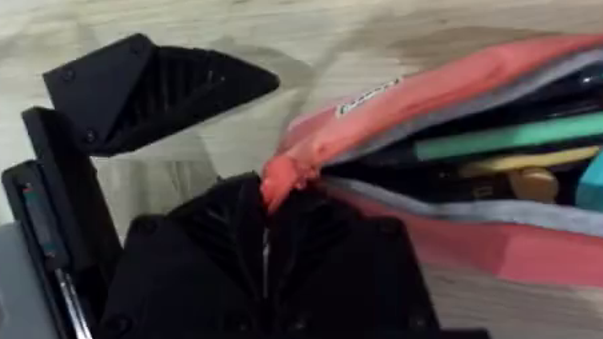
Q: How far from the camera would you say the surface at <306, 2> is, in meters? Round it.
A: About 0.29 meters
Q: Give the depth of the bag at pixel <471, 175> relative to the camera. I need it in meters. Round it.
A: About 0.26 meters
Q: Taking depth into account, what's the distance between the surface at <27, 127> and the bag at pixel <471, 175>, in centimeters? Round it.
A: About 21 centimeters
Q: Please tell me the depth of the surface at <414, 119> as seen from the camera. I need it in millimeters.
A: About 213 millimeters
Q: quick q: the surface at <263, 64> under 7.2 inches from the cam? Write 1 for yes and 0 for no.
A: 0
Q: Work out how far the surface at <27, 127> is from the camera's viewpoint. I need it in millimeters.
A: About 198 millimeters
